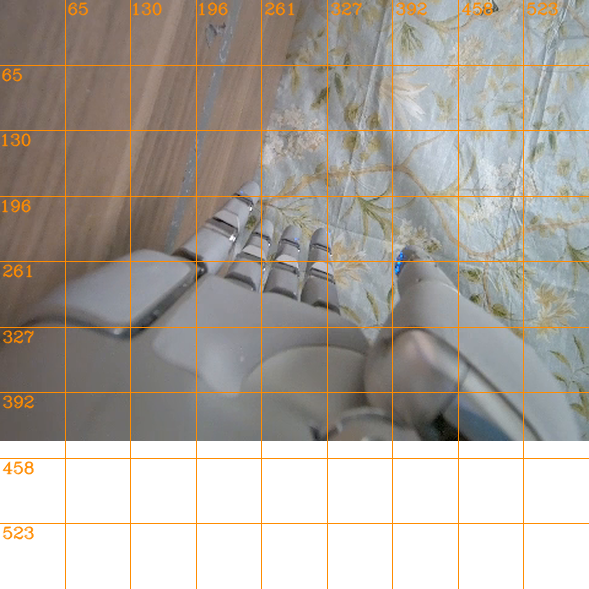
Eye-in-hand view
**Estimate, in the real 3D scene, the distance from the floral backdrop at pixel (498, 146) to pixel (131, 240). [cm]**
60.8

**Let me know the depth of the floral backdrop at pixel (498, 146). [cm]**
50.6

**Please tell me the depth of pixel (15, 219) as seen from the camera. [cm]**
10.8

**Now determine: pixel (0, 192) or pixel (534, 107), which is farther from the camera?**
pixel (534, 107)

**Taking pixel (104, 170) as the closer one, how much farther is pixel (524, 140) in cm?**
36.0

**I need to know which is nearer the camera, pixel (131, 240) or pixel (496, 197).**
pixel (131, 240)

